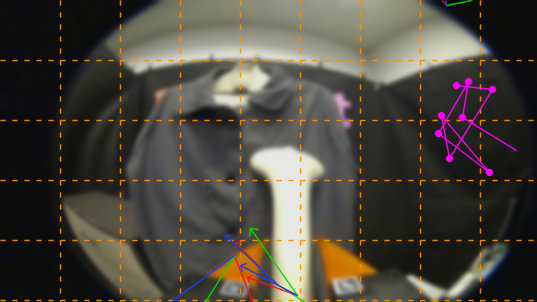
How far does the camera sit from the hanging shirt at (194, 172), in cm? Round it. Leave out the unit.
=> 26
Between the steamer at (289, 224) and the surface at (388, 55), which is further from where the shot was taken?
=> surface at (388, 55)
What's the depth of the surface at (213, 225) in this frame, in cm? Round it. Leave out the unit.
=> 24
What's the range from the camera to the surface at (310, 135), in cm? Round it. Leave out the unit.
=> 29
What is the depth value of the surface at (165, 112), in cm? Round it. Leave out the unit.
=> 29
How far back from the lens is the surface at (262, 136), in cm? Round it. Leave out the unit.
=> 28
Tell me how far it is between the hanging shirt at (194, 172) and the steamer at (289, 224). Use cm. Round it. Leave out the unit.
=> 19
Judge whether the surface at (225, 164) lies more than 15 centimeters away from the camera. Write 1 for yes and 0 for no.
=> 1
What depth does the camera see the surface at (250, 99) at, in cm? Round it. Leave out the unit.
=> 29
